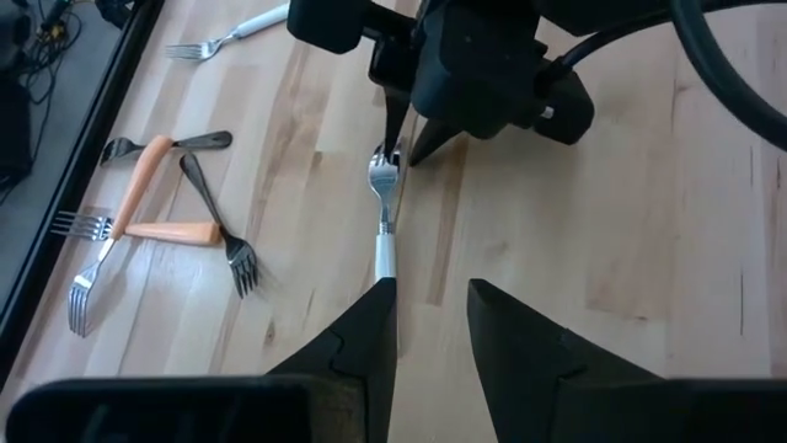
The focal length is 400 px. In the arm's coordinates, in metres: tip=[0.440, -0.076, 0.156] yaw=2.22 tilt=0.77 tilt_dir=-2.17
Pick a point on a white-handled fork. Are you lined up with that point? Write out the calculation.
White-handled fork: at (384, 246)
Where the gripper would land if it went straight down: (487, 343)
Offset right in the image ≈ -0.066 m
Offset up in the image ≈ 0.068 m
Image right, in the arm's axes = (cos(yaw), sin(yaw)) = (cos(2.22), sin(2.22)) = (-0.605, 0.797)
Image up, in the arm's axes = (-sin(yaw), cos(yaw)) = (-0.797, -0.605)
Move = offset right * image right + offset up * image up = -0.066 * (-0.605, 0.797) + 0.068 * (-0.797, -0.605) = (-0.014, -0.094) m
Target = tip + move = (0.440, -0.076) + (-0.014, -0.094) = (0.426, -0.170) m
Distance to move = sqrt((-0.014)^2 + (-0.094)^2) = 0.095 m
Lined up (within 0.02 m)? 0.095 >= 0.02, so no
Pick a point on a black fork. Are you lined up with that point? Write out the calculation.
Black fork: at (220, 228)
Where the gripper would land if it went straight down: (487, 343)
Offset right in the image ≈ -0.218 m
Offset up in the image ≈ 0.100 m
Image right, in the arm's axes = (cos(yaw), sin(yaw)) = (cos(2.22), sin(2.22)) = (-0.605, 0.797)
Image up, in the arm's axes = (-sin(yaw), cos(yaw)) = (-0.797, -0.605)
Move = offset right * image right + offset up * image up = -0.218 * (-0.605, 0.797) + 0.100 * (-0.797, -0.605) = (0.052, -0.234) m
Target = tip + move = (0.440, -0.076) + (0.052, -0.234) = (0.492, -0.310) m
Distance to move = sqrt(0.052^2 + (-0.234)^2) = 0.240 m
Lined up (within 0.02 m)? 0.240 >= 0.02, so no
